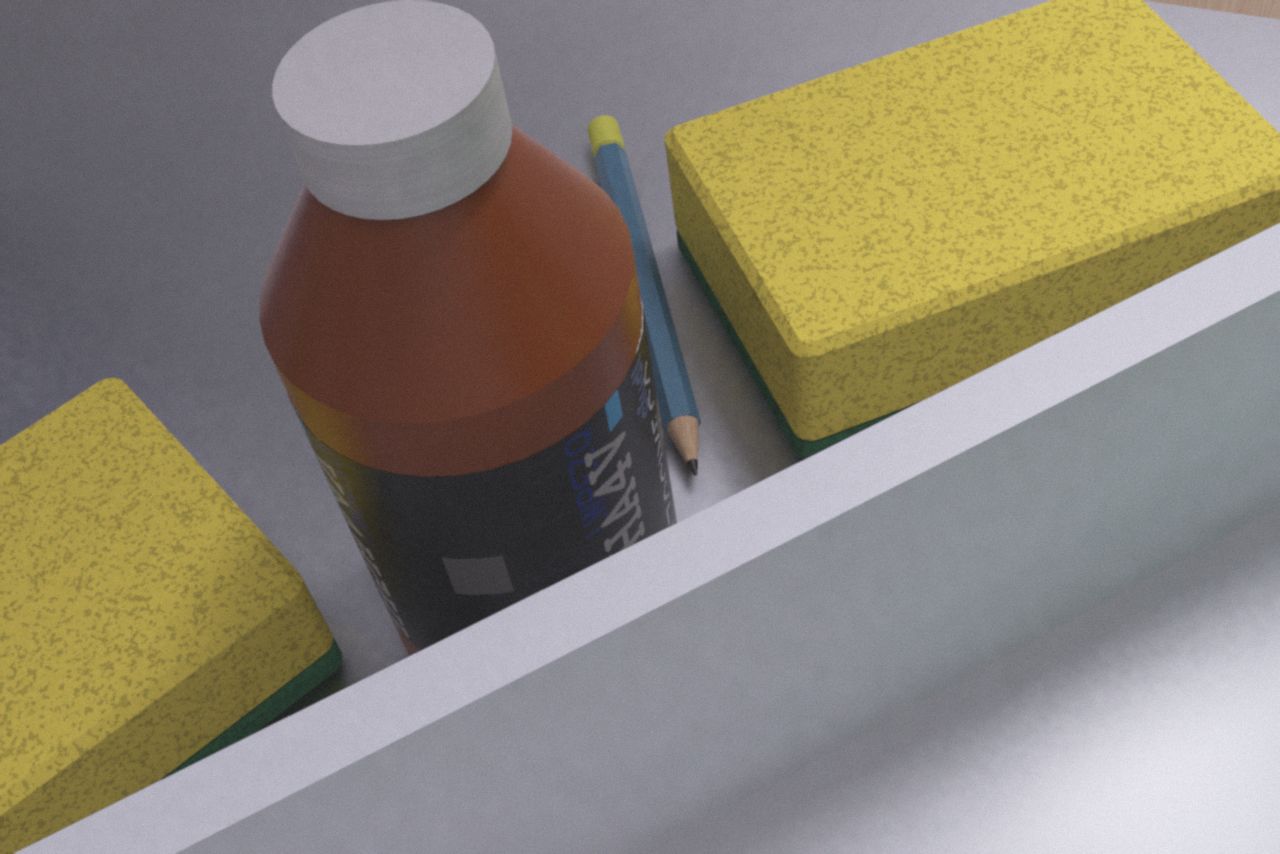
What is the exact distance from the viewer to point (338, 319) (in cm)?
20.9

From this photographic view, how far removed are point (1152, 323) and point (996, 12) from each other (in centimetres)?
19.3

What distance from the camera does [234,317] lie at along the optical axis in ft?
1.163

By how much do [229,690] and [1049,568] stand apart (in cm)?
14.7

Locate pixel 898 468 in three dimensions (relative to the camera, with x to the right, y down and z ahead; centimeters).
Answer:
(3.7, 0.6, 21.4)

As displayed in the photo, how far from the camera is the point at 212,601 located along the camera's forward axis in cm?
26.8

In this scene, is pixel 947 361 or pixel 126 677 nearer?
pixel 126 677

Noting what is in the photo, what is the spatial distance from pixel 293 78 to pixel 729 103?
0.200 m

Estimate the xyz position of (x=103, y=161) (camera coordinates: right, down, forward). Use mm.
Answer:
(-142, -70, 396)

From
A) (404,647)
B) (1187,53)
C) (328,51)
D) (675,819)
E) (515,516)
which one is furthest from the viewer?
(1187,53)

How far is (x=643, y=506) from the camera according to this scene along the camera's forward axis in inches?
9.96

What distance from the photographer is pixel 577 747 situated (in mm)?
221

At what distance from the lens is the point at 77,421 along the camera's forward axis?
29.8cm

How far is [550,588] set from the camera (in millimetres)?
208

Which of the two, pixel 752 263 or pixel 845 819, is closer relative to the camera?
pixel 845 819

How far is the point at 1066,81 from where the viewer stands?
0.320 metres

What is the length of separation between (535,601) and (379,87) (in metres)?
0.072

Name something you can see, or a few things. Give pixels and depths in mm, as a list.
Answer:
- pencil [652, 293]: 334 mm
- sponge [961, 204]: 301 mm
